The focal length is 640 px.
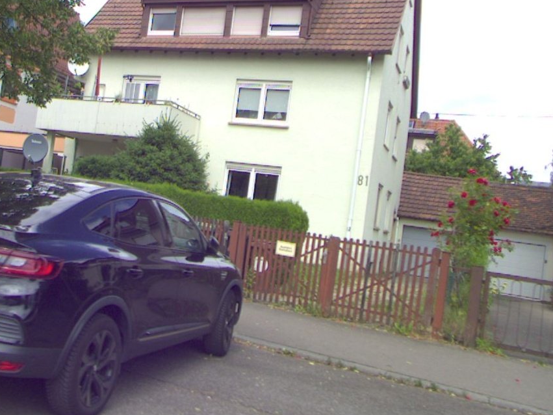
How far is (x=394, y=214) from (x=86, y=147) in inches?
507

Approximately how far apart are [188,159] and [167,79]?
17.8 ft

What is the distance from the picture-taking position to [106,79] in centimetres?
2355

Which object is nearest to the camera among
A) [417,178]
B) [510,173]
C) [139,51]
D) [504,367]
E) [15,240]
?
[15,240]

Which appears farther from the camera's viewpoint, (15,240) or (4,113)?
(4,113)

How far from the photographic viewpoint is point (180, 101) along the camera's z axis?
22616mm

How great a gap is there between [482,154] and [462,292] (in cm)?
2691

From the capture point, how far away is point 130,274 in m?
4.44

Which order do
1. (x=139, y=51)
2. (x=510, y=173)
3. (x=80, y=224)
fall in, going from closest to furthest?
(x=80, y=224) < (x=139, y=51) < (x=510, y=173)

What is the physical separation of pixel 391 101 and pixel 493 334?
43.4ft

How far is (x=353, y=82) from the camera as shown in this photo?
2104cm

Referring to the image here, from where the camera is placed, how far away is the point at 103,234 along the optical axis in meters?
4.37

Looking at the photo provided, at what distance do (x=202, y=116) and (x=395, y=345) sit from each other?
1507 centimetres

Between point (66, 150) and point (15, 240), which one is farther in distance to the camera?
point (66, 150)

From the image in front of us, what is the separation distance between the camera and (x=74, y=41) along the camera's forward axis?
12.0 m

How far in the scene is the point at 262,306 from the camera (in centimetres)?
1004

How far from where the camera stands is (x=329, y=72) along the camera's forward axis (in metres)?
21.3

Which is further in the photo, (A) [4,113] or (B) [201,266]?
(A) [4,113]

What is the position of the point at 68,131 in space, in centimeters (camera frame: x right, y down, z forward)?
(-708, -250, 2098)

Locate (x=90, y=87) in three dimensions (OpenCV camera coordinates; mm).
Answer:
(-7155, -4442, 23772)

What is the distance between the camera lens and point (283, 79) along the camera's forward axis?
2167 cm

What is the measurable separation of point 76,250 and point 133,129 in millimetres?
17013

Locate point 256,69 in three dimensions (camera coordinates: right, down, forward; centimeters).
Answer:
(-73, -451, 2192)
